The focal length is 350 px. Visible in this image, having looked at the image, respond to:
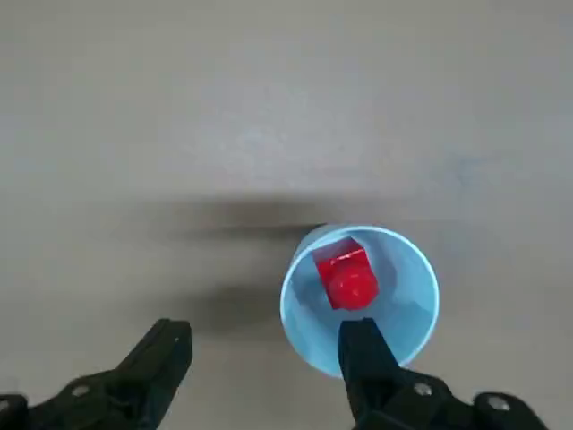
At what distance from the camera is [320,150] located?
237 millimetres

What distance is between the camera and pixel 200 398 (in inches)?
10.05

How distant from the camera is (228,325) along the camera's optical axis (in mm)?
250

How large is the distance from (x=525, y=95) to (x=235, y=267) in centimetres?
23.5

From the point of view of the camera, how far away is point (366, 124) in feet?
0.776

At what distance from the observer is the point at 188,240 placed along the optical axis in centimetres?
24.1

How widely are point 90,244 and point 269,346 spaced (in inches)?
5.71

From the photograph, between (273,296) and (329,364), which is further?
(273,296)

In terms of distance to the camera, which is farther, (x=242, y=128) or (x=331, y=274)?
(x=242, y=128)

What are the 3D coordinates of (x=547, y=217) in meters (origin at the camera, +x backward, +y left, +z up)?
(-0.249, -0.187, 0.001)

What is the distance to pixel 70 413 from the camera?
0.271 ft

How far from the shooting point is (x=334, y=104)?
0.234m

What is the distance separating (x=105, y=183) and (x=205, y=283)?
97 mm

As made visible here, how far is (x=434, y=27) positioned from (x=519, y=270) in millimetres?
183

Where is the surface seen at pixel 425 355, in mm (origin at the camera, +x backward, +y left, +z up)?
(-258, -102, -102)

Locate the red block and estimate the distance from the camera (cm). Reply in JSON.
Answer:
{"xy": [348, 276], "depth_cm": 19.7}

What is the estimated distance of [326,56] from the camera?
23.0 cm

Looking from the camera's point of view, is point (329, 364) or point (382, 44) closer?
point (329, 364)

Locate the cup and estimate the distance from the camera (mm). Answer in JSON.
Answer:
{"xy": [405, 305], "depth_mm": 190}
